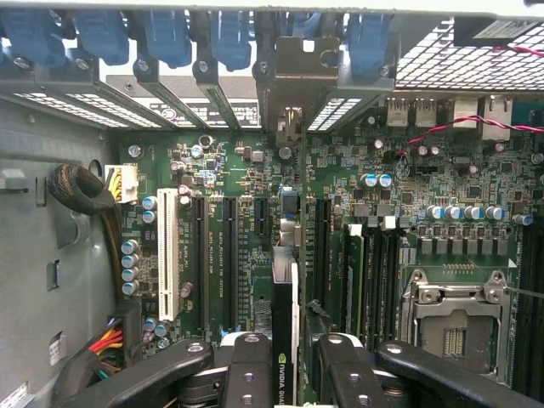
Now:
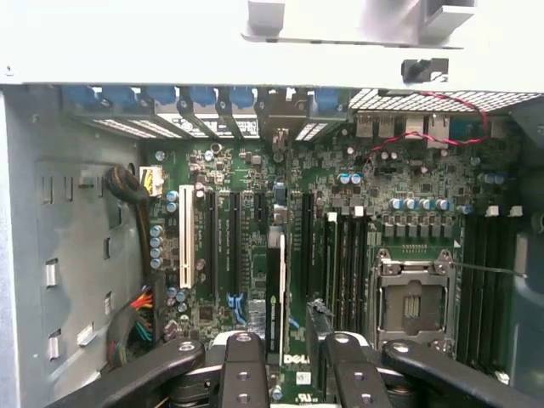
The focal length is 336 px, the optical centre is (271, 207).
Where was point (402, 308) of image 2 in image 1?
[442, 345]
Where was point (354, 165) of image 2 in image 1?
[381, 163]
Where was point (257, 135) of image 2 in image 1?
[258, 125]
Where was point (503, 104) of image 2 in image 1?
out of view
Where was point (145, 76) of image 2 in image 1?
out of view
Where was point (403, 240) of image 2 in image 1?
[443, 259]
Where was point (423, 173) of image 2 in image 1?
[472, 174]
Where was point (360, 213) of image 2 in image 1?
[392, 225]
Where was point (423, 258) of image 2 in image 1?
[469, 282]
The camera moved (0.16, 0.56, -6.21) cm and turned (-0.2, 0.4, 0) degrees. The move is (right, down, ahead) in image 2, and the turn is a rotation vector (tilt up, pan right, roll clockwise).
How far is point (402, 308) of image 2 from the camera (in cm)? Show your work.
Same point in image 1: (442, 345)
Lens distortion: small
Corrected for the turn = (442, 345) rotated by (0.2, -0.4, 0) degrees = (439, 343)
Disparity in x = 439 - 402 = 37 px
Pixels from centre = 439 - 271 = 168 px
Depth = (focal length * move right - pixels from centre * move ahead) / disparity = (336 * 0.16 - 168 * (-6.21)) / 37 = (53.76 - (-1043.28)) / 37 = 1097.04 / 37 = 29.6 cm
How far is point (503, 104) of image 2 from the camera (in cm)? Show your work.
Same point in image 1: out of view, so can't triangulate
Estimated depth: about 22.4 cm
